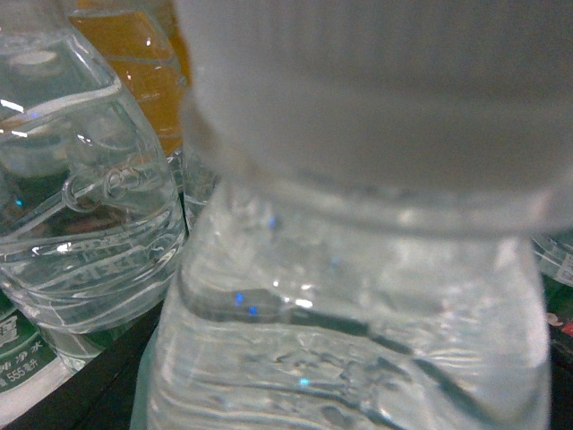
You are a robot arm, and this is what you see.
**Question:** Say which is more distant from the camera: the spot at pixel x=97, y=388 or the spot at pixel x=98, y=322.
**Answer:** spot at pixel x=98, y=322

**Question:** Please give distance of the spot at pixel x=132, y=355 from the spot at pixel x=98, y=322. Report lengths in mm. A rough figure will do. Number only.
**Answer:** 51

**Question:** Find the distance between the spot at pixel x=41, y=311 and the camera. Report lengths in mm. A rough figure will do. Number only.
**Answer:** 113

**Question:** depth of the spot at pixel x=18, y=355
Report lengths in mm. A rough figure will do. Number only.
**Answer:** 149

